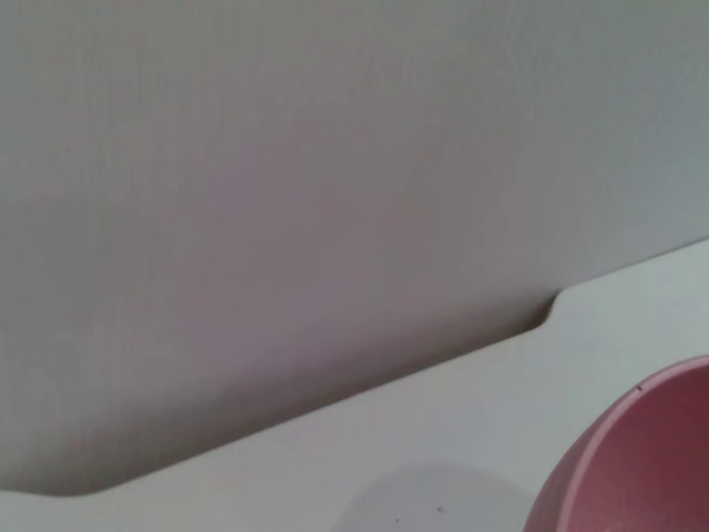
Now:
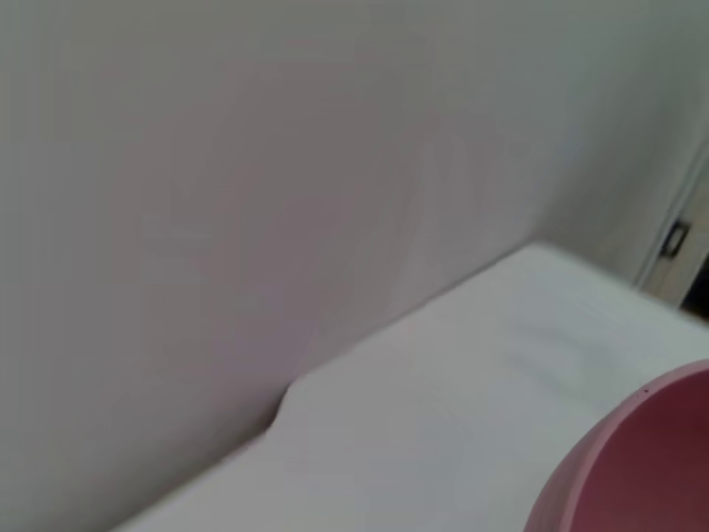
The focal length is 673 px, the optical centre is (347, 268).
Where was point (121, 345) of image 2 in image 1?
[456, 227]
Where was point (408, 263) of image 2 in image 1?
[694, 201]
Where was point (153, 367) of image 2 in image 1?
[469, 252]
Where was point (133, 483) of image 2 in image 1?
[422, 349]
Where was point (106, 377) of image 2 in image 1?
[438, 252]
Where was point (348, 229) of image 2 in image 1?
[657, 157]
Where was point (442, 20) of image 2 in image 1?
out of view
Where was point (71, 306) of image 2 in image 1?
[438, 185]
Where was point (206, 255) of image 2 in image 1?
[541, 159]
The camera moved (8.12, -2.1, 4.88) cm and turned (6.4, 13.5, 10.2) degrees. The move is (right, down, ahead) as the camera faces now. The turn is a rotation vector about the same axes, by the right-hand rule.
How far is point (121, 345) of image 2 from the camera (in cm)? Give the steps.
Same point in image 1: (456, 227)
Lens distortion: small
Corrected for the turn = (456, 227) rotated by (-6.4, -13.5, -10.2) degrees = (295, 298)
Parallax in x = 295 - 121 = 174 px
Pixels from centre = 295 - 347 = -52 px
Depth = (focal length * move right - pixels from centre * move ahead) / parallax = (673 * 8.12 - (-52) * 4.88) / 174 = (5464.76 - (-253.76)) / 174 = 5718.52 / 174 = 32.9 cm
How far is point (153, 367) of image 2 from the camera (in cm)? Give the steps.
Same point in image 1: (469, 252)
Lens distortion: small
Corrected for the turn = (469, 252) rotated by (-6.4, -13.5, -10.2) degrees = (312, 320)
Parallax in x = 312 - 153 = 159 px
Pixels from centre = 312 - 347 = -35 px
Depth = (focal length * move right - pixels from centre * move ahead) / parallax = (673 * 8.12 - (-35) * 4.88) / 159 = (5464.76 - (-170.8)) / 159 = 5635.56 / 159 = 35.4 cm
